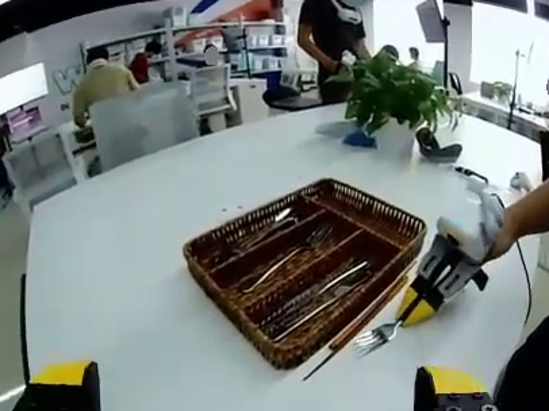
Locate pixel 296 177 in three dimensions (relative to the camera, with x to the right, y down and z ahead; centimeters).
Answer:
(5.8, -7.2, 74.0)

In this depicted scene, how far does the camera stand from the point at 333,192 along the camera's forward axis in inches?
24.03

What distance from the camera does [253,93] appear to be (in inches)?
118.89

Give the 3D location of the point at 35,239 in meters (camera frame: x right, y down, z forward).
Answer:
(-0.604, 0.073, 0.534)

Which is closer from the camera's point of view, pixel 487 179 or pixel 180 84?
pixel 487 179

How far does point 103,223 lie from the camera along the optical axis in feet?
1.922

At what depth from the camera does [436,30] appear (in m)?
1.552

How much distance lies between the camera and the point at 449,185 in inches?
27.02

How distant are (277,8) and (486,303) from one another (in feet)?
19.739

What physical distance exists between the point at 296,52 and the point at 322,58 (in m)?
3.968

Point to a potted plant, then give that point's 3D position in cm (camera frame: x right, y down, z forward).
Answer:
(396,96), at (35.2, -31.7, 72.7)

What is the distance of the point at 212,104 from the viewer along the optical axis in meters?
2.828

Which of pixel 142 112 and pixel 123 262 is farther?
pixel 142 112

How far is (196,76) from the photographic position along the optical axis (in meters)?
2.626

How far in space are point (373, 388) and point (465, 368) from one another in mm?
136

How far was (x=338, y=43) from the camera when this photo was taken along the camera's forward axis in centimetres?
157.4

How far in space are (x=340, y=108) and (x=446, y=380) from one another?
1.551 m

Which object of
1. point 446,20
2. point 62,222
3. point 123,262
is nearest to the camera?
point 123,262
